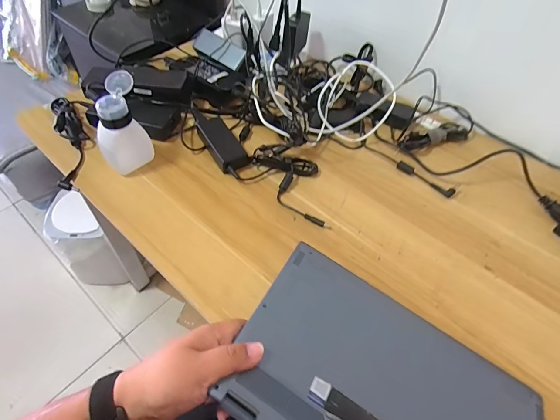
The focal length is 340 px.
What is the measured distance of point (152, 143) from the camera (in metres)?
0.54

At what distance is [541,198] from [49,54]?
4.498 ft

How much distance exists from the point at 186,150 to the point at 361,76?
38.5 cm

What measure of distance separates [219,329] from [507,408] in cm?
29.2

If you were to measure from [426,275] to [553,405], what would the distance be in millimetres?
174

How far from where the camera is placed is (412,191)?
55.4cm

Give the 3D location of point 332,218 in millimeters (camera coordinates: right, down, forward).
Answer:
(76, 12, 509)

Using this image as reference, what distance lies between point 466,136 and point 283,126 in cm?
33.3

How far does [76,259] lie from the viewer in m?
0.93

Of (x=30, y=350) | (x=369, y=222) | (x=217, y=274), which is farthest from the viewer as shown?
(x=30, y=350)

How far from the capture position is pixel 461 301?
1.455ft

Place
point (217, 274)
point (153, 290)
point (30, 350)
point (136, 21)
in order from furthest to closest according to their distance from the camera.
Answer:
point (30, 350) → point (153, 290) → point (136, 21) → point (217, 274)

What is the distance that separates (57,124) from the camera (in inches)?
21.48

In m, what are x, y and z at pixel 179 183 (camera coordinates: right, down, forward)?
(-0.161, -0.043, 0.531)

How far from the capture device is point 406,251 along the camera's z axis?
1.592 ft

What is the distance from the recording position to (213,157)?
1.840 feet

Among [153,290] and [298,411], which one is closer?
[298,411]

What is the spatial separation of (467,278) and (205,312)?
343 mm

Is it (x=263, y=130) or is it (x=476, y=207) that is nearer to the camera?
(x=476, y=207)

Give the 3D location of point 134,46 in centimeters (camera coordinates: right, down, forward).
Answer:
(-31.7, -35.4, 71.4)

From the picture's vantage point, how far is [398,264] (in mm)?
472

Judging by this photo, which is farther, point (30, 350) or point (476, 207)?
point (30, 350)

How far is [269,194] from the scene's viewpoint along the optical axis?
532 mm
